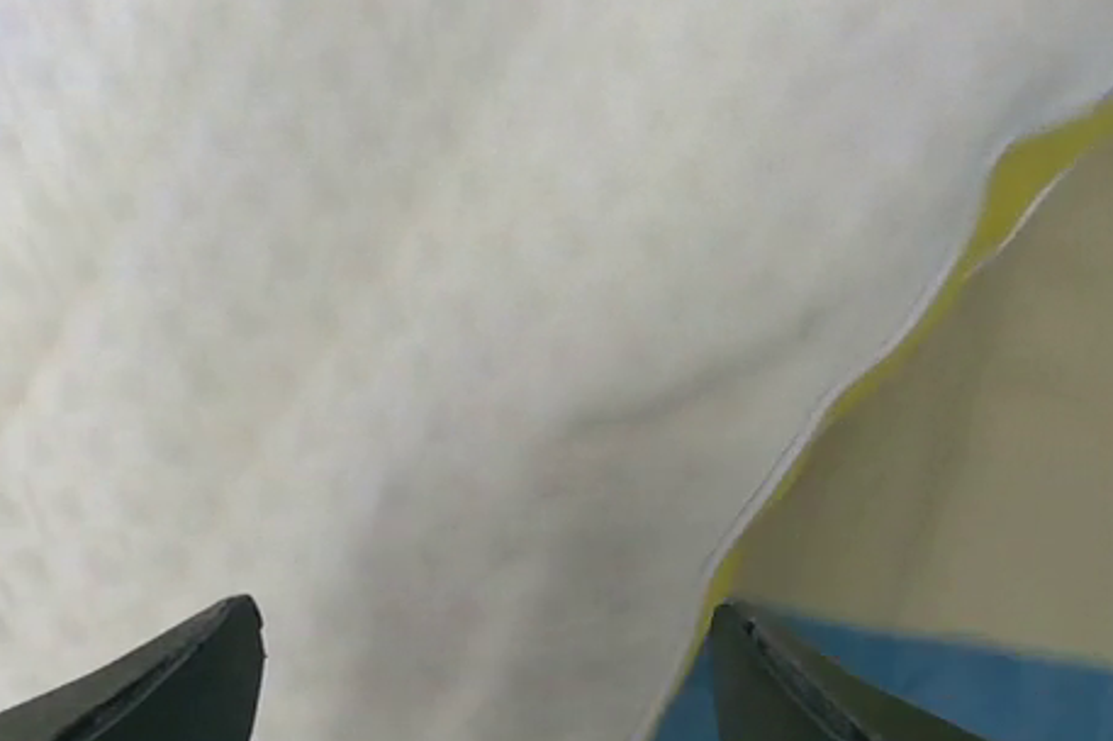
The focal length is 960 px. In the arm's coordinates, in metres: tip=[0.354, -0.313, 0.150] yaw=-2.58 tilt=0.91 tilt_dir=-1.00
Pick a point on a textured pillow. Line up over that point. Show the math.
Textured pillow: pixel (395, 279)
Spot straight below the gripper: (516, 583)
Offset right in the image ≈ -0.025 m
Offset up in the image ≈ 0.069 m
Image right, in the arm's axes = (cos(yaw), sin(yaw)) = (cos(-2.58), sin(-2.58)) = (-0.846, -0.533)
Image up, in the arm's axes = (-sin(yaw), cos(yaw)) = (0.533, -0.846)
Move = offset right × image right + offset up × image up = -0.025 × (-0.846, -0.533) + 0.069 × (0.533, -0.846) = (0.058, -0.045) m
New position = tip + move = (0.354, -0.313) + (0.058, -0.045) = (0.412, -0.358) m
Length of the move = √(0.058² + (-0.045)²) = 0.073 m
Already lined up (within 0.02 m)? 0.073 ≥ 0.02, so no
